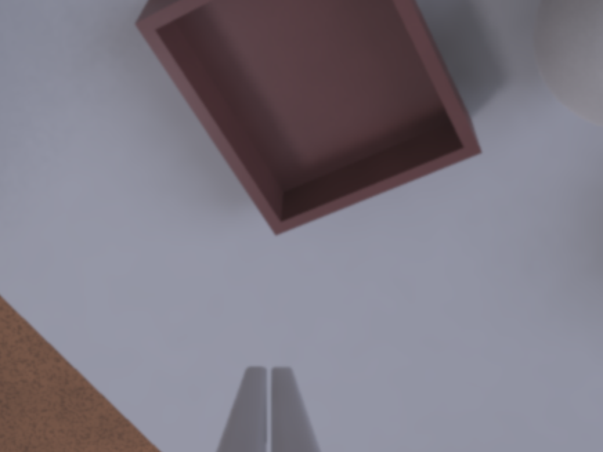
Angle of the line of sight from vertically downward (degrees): 37°
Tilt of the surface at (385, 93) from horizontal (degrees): 0°
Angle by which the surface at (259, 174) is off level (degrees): 89°
